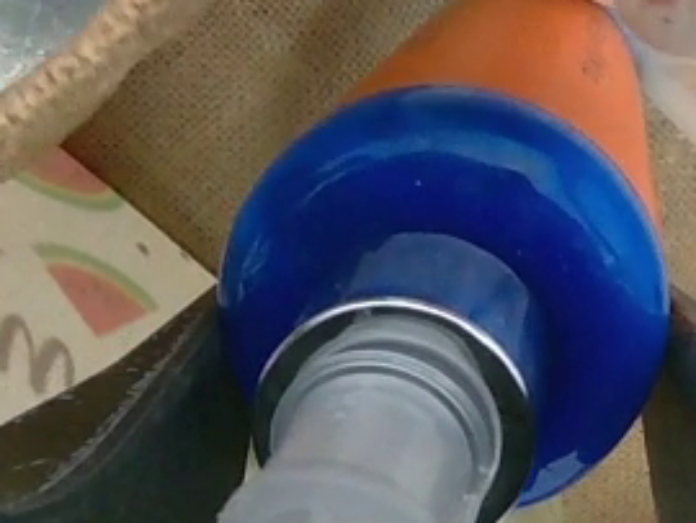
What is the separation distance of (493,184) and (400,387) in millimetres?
29

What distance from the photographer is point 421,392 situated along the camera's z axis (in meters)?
0.100

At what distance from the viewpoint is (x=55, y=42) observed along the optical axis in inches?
10.15

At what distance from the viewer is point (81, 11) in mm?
254

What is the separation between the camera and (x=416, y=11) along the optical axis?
9.44 inches

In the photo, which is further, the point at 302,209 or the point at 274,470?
the point at 302,209

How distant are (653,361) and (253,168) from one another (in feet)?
0.522

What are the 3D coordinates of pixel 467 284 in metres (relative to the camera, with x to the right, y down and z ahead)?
(0.013, 0.002, 0.111)

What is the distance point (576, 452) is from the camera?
0.126 meters

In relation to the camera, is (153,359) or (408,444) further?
(153,359)

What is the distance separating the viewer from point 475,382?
10.2cm

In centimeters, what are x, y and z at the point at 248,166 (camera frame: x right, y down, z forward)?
(-2.5, -2.5, 26.3)

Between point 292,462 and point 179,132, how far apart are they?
0.182 m

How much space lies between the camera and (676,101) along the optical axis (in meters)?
0.237

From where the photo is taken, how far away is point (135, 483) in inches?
3.67

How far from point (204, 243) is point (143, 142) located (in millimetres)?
31

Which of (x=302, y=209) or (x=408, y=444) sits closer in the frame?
(x=408, y=444)

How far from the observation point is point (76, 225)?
0.240 meters

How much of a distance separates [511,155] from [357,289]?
0.024m

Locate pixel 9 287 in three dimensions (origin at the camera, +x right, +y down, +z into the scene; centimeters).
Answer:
(-6.7, 0.5, 21.0)
